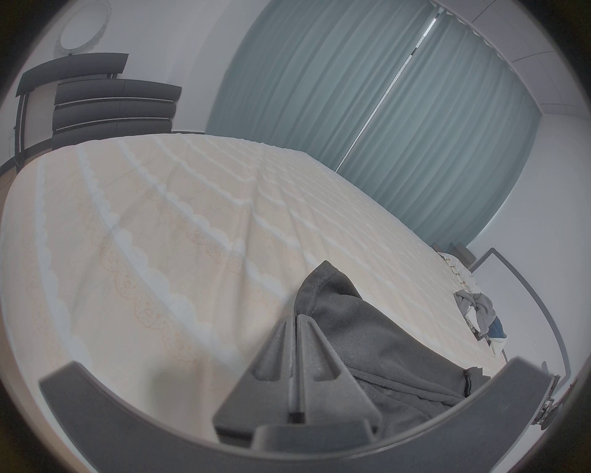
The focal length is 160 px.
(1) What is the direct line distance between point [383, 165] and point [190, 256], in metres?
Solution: About 1.590 metres.
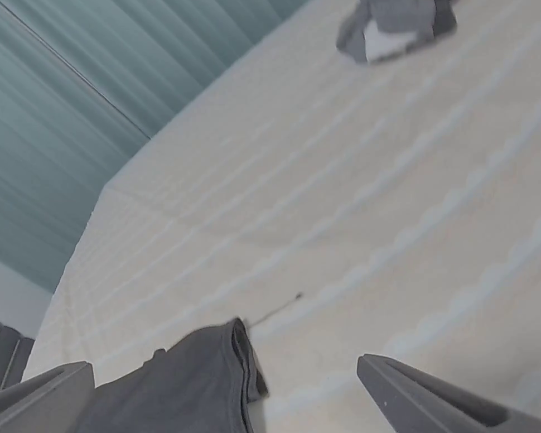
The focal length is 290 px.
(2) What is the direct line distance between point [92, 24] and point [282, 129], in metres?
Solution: About 1.372 metres.
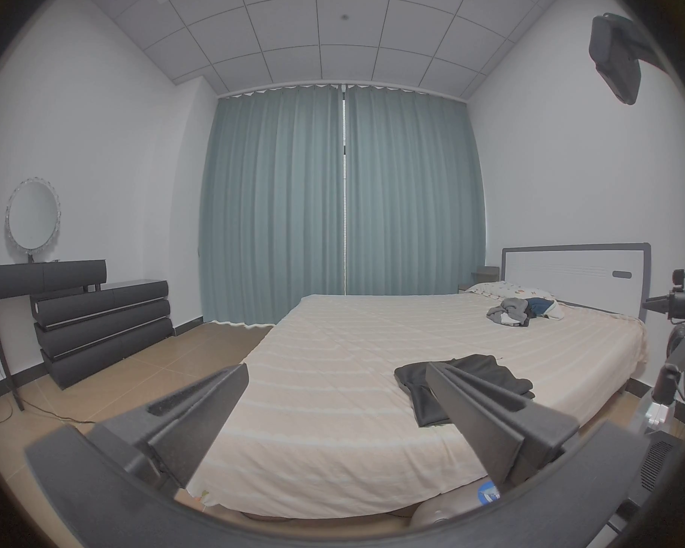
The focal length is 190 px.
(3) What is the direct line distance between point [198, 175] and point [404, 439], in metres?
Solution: About 2.670 metres.
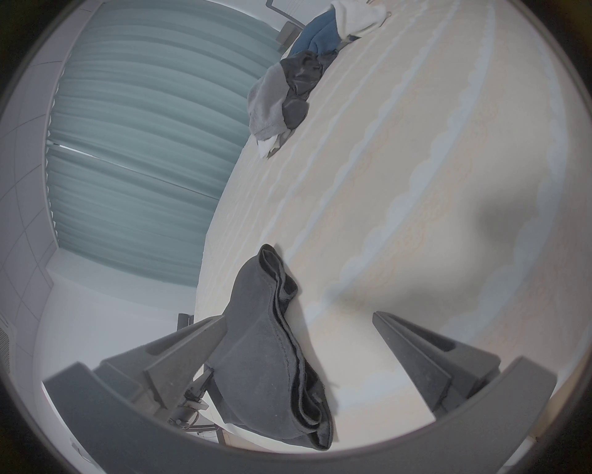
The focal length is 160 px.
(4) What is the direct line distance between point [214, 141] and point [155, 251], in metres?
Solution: About 1.563 metres.
